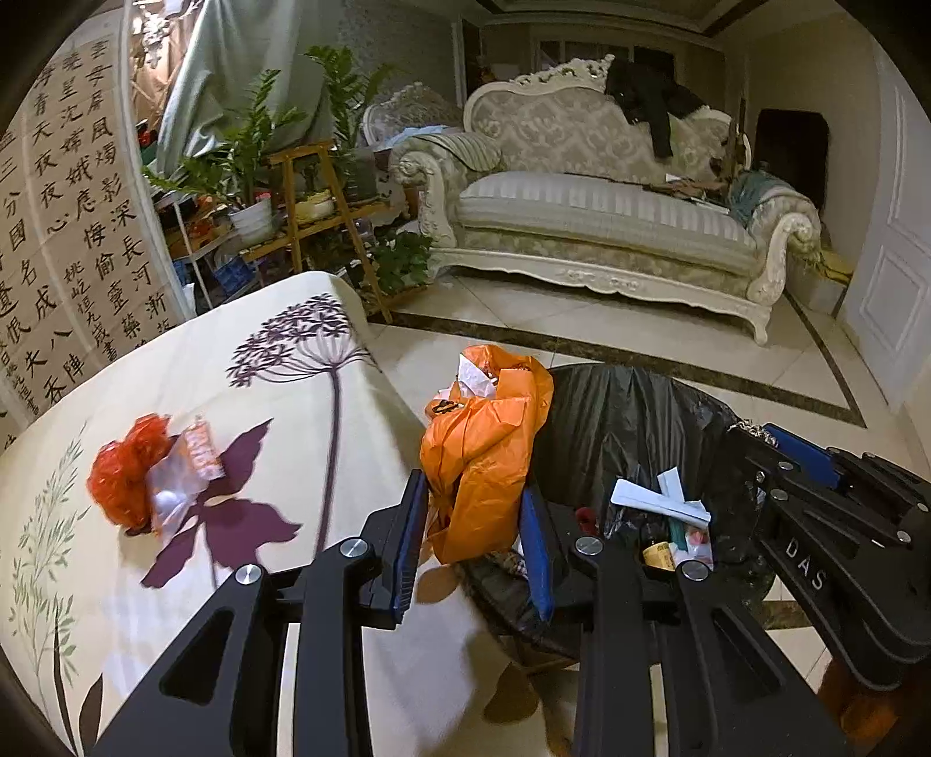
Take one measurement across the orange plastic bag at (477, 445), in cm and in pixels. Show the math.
Actual size ≈ 8.3 cm
Edges: (446, 564), (503, 350)
Size in the image = √((503 − 446)² + (564 − 350)²) = 221 px
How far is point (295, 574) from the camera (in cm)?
7.0
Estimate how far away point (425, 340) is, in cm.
131.7
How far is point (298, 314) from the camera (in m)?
0.29
